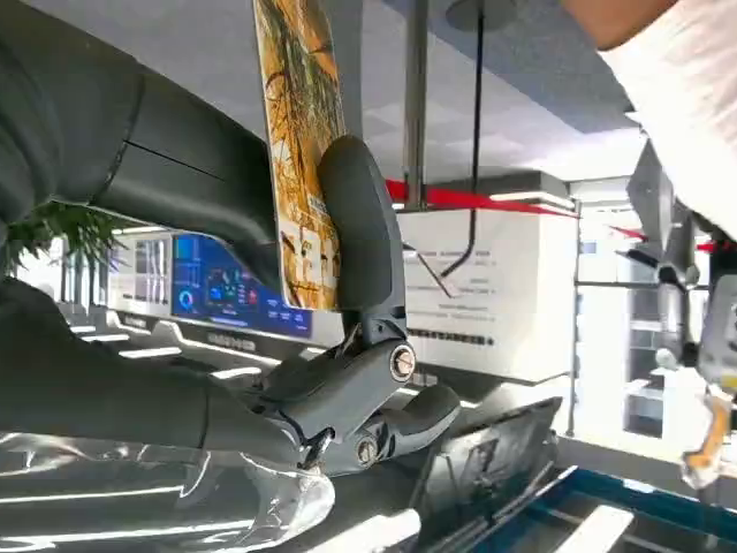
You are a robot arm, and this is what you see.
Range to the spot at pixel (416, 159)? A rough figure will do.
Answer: The spot at pixel (416, 159) has a depth from the camera of 1.5 metres.
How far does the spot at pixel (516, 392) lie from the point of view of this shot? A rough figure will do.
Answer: The range from the camera to the spot at pixel (516, 392) is 5.3 metres.
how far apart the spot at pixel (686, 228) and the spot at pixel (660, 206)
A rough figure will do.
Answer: The real-world distance between the spot at pixel (686, 228) and the spot at pixel (660, 206) is approximately 1.6 metres.
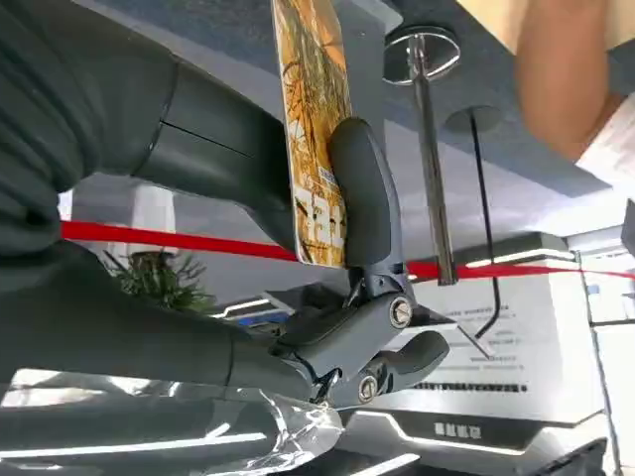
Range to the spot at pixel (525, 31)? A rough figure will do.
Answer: The spot at pixel (525, 31) has a depth from the camera of 0.4 metres.
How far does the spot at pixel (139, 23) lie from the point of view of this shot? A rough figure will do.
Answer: The range from the camera to the spot at pixel (139, 23) is 1.5 metres.
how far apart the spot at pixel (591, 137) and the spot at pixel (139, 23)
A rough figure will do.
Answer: The real-world distance between the spot at pixel (591, 137) and the spot at pixel (139, 23) is approximately 1.5 metres.
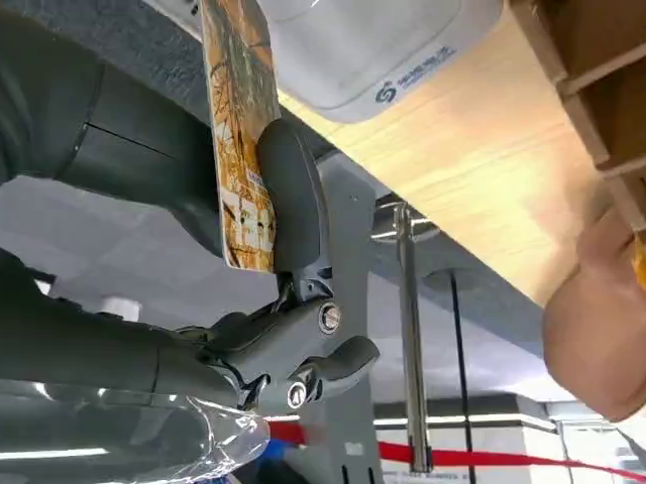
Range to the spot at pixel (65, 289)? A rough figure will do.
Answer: The spot at pixel (65, 289) has a depth from the camera of 2.7 metres.
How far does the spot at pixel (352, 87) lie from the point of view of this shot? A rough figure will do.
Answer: The range from the camera to the spot at pixel (352, 87) is 0.2 metres.
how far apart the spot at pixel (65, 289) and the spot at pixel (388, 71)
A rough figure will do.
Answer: The real-world distance between the spot at pixel (65, 289) and the spot at pixel (388, 71) is approximately 3.1 metres.
